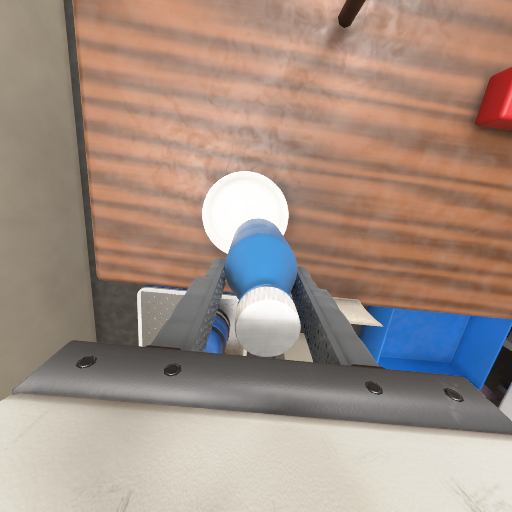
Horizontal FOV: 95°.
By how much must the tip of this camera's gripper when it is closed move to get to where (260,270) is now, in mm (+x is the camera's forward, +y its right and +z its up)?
(-62, 0, 8)

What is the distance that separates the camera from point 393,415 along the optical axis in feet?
0.198

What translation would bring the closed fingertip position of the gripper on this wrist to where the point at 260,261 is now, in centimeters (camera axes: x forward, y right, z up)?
(-5.4, 0.0, 1.3)

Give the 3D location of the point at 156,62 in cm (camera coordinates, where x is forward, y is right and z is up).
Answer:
(44.6, -19.0, 36.9)

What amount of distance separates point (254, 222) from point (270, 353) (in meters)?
0.151

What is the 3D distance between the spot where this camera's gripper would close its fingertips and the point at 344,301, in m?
0.426

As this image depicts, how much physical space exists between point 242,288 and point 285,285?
0.088 ft

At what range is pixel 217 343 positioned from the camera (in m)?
0.903

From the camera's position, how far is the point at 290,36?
1.434 feet

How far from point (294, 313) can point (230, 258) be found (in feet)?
0.269

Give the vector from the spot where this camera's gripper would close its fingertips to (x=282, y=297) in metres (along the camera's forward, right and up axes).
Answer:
(-0.093, 0.010, -0.003)

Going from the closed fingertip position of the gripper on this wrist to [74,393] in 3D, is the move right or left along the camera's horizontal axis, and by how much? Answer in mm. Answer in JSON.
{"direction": "left", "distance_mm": 47}

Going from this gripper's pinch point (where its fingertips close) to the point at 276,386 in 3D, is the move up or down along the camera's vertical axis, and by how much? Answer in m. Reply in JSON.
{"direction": "down", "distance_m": 0.019}

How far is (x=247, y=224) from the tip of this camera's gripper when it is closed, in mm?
62

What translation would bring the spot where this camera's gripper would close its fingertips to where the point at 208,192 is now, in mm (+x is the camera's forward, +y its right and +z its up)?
(264, -99, 145)

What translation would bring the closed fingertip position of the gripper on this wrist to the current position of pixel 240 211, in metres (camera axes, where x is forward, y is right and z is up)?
(0.314, -0.038, 0.116)

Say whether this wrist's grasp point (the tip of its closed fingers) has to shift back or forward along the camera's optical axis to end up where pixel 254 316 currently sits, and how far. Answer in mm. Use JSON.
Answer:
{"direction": "back", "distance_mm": 98}

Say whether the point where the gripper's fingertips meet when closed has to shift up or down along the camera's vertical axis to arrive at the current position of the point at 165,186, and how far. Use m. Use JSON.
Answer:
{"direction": "up", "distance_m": 0.169}

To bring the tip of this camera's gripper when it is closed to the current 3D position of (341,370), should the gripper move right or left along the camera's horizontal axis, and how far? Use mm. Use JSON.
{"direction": "right", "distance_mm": 24}

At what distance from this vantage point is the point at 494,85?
0.446 metres
